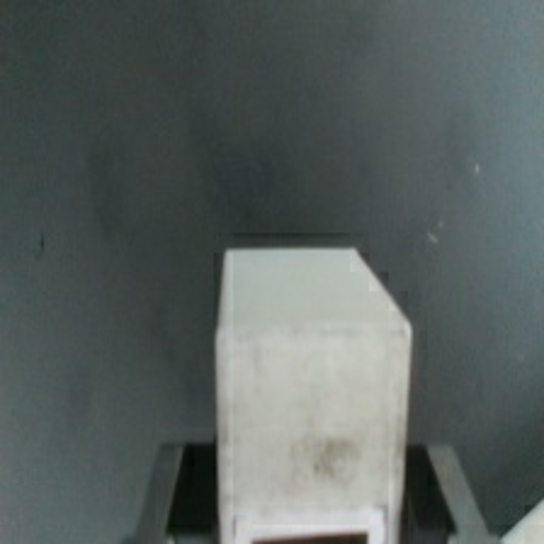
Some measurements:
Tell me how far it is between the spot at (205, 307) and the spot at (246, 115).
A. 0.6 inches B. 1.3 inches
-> B.
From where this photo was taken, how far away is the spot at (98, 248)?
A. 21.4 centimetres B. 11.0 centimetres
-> B.
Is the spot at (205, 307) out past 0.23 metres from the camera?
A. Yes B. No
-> B.
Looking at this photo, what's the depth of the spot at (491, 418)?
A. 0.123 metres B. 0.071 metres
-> A.
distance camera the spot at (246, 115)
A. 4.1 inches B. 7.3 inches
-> A.
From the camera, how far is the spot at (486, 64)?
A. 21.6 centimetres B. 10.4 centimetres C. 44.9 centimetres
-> B.
